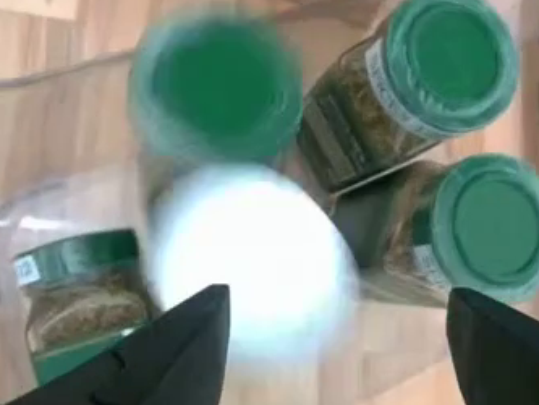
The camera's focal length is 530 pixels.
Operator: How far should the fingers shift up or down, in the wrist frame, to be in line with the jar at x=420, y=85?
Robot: Move 3.4 cm up.
